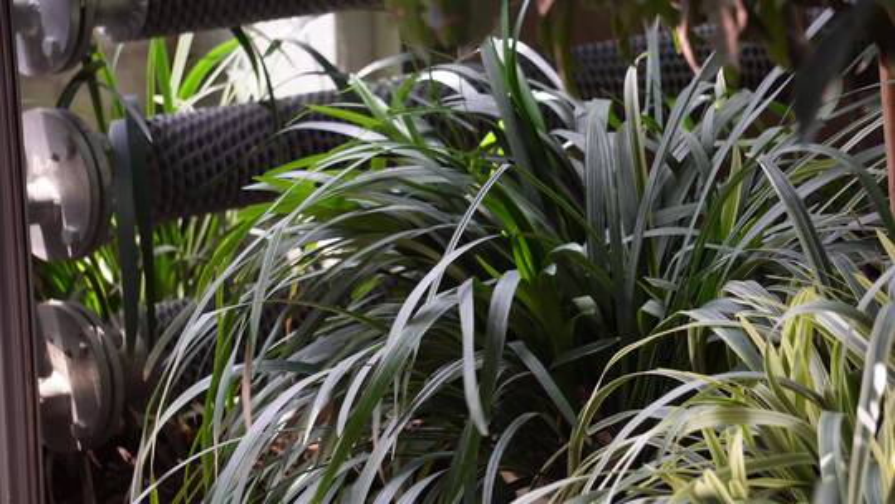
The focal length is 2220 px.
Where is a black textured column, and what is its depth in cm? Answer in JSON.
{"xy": [257, 143], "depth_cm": 282.1}
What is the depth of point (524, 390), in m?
2.30
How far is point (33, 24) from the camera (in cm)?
263.4
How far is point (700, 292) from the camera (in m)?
2.25
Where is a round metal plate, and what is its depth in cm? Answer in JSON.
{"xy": [65, 184], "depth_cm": 264.6}
